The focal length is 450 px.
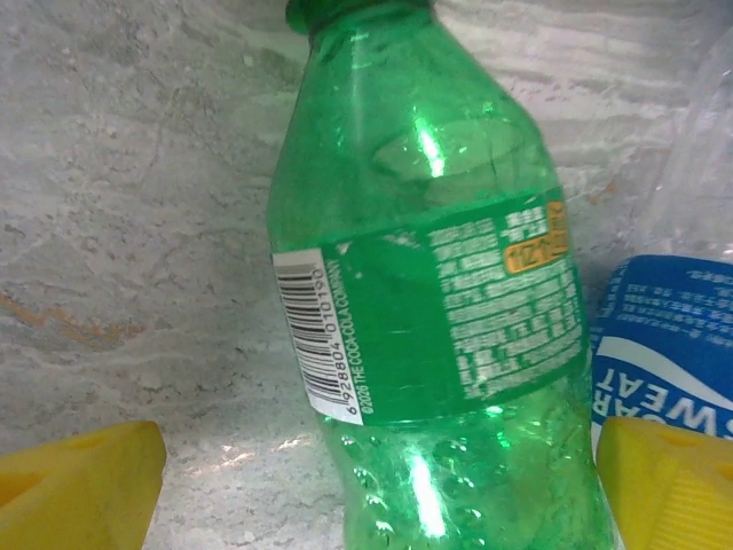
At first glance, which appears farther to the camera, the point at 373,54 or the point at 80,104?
the point at 80,104

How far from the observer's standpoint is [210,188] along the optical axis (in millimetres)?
112

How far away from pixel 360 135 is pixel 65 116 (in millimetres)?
75

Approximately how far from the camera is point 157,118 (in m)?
0.11

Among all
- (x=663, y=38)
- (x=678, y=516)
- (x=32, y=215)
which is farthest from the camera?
(x=663, y=38)

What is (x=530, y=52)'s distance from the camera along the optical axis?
13.0 cm

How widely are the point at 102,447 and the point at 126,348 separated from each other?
0.126ft

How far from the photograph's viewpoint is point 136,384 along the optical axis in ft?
0.37

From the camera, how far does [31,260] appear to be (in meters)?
0.10

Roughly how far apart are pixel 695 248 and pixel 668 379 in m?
0.07

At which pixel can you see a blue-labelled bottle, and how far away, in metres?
[664, 344], 0.105 metres

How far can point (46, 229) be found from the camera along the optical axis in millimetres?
104

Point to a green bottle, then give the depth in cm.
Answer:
(424, 298), 7.4 cm

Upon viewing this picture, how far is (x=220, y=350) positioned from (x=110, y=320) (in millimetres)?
27

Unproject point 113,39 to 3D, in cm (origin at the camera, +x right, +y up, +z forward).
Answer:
(-6.1, 5.5, 10.4)

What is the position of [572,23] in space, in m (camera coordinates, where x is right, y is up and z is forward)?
(0.060, 0.075, 0.133)

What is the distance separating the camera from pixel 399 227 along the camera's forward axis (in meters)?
0.07

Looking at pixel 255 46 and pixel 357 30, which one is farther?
pixel 255 46

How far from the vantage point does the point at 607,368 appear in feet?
0.38
